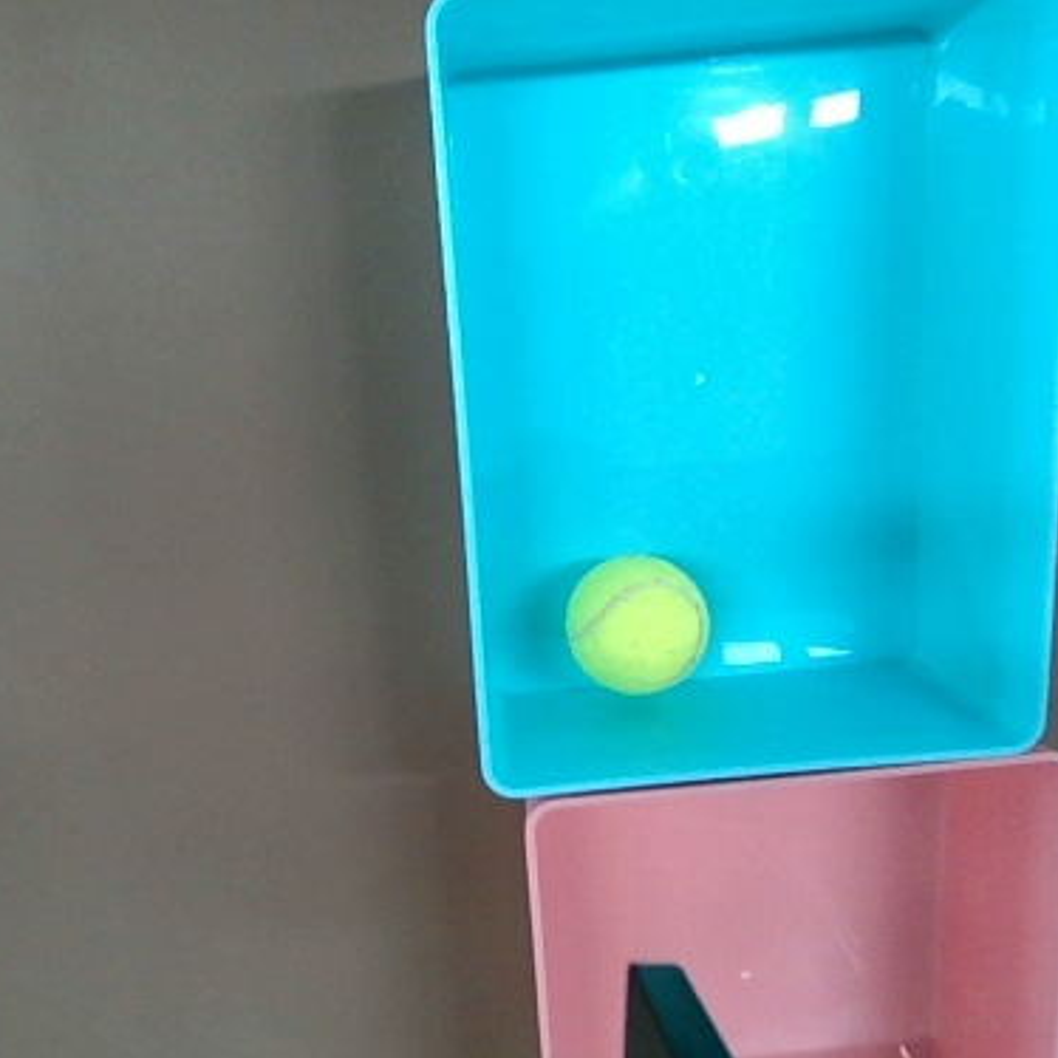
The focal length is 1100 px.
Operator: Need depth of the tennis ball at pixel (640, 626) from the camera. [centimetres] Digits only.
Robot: 48.7
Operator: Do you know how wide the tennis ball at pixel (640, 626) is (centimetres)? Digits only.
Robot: 6.4
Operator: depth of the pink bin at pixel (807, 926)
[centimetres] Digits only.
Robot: 58.8
